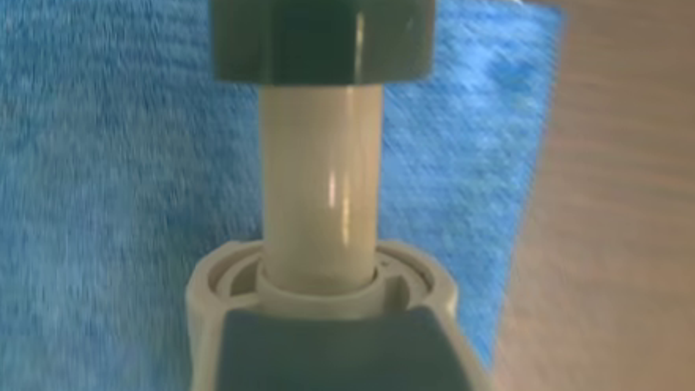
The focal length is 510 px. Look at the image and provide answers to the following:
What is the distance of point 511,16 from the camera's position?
0.573 ft

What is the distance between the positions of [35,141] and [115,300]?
0.201 feet

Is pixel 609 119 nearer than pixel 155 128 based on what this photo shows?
No

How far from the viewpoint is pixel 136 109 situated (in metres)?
0.17

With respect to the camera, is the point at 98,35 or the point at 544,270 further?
the point at 544,270

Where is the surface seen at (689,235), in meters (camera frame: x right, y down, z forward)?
(0.126, 0.015, 0.200)

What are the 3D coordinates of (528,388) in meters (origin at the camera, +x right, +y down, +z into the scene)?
(0.069, 0.074, 0.198)

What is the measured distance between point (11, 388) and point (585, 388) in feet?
0.70

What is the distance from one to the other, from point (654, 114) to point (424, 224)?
92mm

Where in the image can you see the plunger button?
(325,27)

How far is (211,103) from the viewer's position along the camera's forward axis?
0.17m

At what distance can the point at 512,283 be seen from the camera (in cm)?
19.3

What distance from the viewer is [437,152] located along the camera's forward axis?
181 mm

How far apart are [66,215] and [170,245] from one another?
0.122 feet

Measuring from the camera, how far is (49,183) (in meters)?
0.17

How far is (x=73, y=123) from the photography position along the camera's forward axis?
16.6 centimetres

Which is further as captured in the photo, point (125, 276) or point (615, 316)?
point (615, 316)

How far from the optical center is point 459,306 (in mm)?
187
